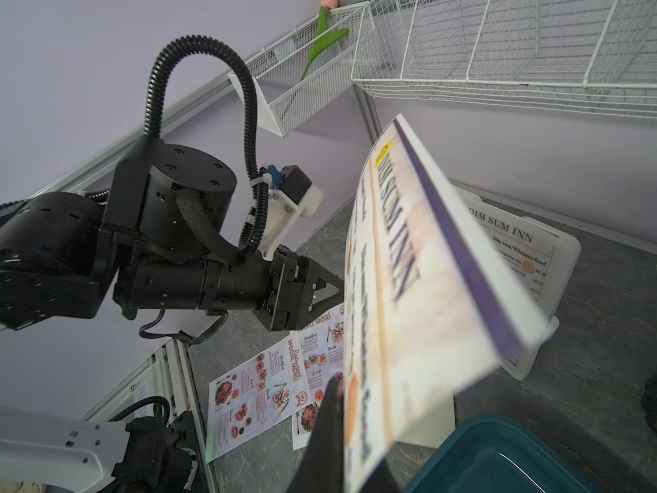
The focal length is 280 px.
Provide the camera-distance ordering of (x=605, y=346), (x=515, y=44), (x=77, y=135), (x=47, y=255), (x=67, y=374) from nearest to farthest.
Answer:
(x=47, y=255), (x=605, y=346), (x=515, y=44), (x=77, y=135), (x=67, y=374)

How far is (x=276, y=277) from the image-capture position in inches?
9.48

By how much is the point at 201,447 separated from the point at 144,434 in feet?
0.406

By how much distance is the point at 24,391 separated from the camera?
23.16 inches

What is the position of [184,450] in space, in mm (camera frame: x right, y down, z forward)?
(-246, 327, 494)

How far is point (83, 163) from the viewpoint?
48.2cm

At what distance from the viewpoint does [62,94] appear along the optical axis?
0.447 metres

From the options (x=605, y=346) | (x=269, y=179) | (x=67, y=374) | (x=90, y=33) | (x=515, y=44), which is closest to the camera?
(x=269, y=179)

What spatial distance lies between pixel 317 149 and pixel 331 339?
443 millimetres

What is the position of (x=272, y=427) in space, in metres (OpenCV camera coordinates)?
(-0.093, 0.283, 0.474)

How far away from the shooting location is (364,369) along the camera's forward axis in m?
0.069

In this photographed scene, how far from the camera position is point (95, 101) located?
18.44 inches

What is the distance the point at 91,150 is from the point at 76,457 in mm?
427

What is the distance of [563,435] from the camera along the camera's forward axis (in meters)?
0.322

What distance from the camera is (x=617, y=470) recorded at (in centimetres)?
28.9

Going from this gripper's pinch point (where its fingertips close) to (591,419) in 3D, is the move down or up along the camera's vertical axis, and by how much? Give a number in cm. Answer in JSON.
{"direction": "down", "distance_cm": 14.4}

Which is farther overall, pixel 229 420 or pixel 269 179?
pixel 229 420

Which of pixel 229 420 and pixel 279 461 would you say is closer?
pixel 279 461

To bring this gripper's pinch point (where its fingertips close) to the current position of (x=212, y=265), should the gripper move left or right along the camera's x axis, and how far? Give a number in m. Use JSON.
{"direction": "left", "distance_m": 0.092}

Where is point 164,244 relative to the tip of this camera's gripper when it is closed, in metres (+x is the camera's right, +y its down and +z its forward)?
(-0.106, -0.050, 0.080)

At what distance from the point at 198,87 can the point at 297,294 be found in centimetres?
48.4

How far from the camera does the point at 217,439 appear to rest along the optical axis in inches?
19.83

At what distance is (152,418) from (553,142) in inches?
30.17

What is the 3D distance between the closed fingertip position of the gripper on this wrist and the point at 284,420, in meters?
0.446

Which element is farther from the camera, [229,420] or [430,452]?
[229,420]

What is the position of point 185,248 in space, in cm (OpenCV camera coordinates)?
(-9.3, 0.1, 18.5)

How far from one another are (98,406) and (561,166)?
3.477 ft
